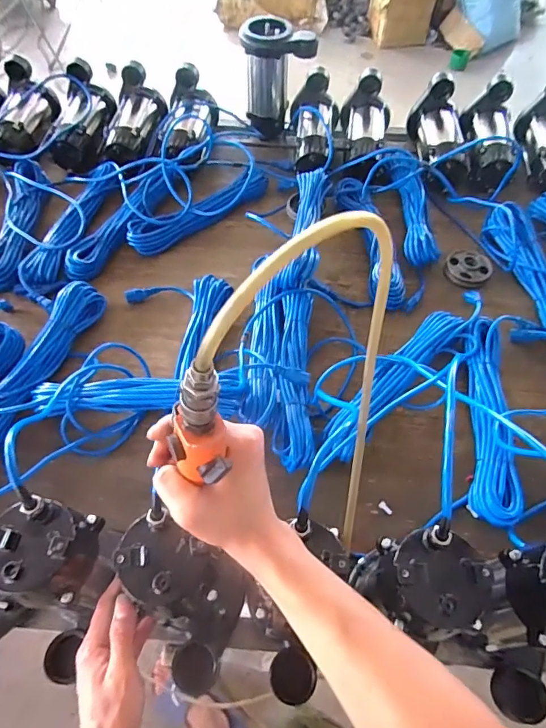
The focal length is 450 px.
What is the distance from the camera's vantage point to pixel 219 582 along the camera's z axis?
569 millimetres

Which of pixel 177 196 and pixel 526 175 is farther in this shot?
pixel 526 175

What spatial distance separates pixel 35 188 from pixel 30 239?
171 mm

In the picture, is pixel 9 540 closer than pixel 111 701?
No

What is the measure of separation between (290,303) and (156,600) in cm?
53.6

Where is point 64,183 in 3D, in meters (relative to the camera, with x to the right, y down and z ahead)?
(-0.496, -0.429, 1.065)

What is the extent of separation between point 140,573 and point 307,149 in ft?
3.10

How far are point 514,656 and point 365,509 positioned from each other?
0.794ft

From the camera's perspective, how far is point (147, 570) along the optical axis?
400 millimetres

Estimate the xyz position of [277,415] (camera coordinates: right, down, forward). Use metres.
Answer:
(0.007, 0.082, 0.705)

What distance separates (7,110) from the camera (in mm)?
1146

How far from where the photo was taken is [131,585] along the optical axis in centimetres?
39.7

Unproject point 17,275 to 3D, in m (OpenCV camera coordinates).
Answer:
(-0.497, -0.172, 0.871)

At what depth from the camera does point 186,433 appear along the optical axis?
0.29m

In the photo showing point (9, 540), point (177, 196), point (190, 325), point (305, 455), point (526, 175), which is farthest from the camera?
point (526, 175)

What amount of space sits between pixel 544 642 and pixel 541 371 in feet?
1.73

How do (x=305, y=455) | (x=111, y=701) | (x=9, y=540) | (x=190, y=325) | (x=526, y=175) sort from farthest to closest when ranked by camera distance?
(x=526, y=175) → (x=190, y=325) → (x=305, y=455) → (x=9, y=540) → (x=111, y=701)

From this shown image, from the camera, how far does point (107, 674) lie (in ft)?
1.27

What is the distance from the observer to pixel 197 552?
405mm

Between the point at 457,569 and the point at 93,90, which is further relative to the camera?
the point at 93,90

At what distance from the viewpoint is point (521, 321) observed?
82.4cm

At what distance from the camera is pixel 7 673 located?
3.989ft

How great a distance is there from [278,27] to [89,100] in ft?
1.63
